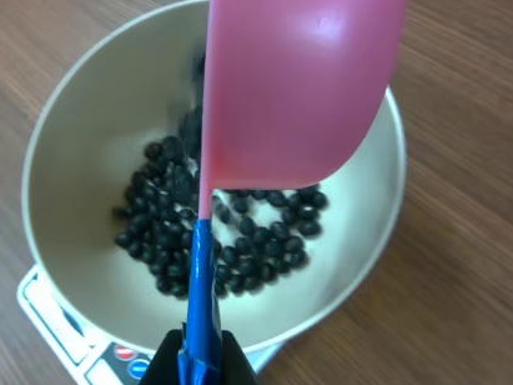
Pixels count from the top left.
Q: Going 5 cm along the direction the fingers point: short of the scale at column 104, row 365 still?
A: Yep
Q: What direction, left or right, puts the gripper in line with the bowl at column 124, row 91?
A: Left
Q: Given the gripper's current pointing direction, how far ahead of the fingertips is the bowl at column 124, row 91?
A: Around 158 mm
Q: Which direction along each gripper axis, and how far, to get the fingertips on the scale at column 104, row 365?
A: 59 mm left, then 119 mm down, then 108 mm forward
